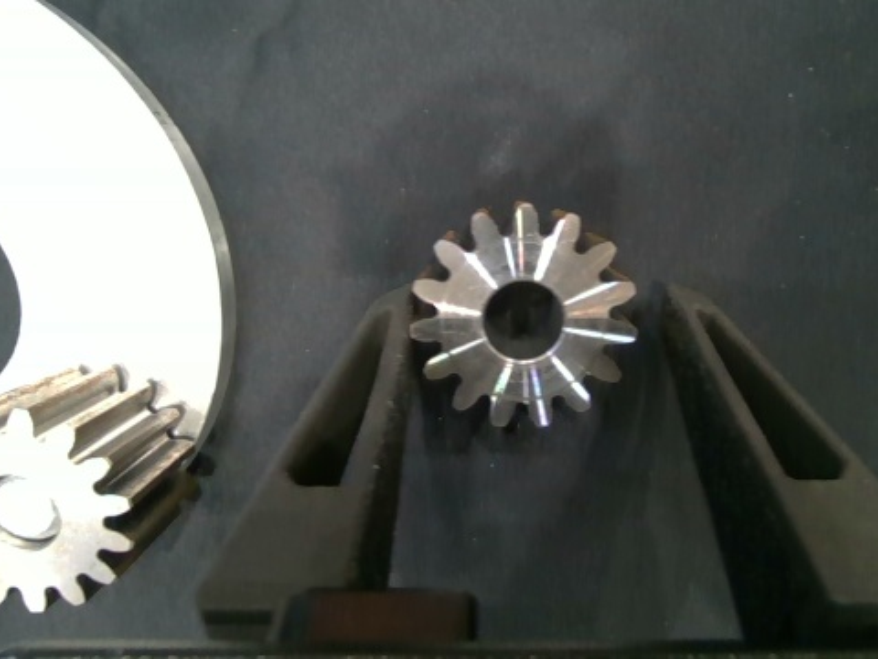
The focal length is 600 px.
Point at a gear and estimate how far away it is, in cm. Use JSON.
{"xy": [522, 326], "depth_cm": 12.0}
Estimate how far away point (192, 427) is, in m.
0.13
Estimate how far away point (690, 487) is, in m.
0.14
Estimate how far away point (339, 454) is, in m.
0.09
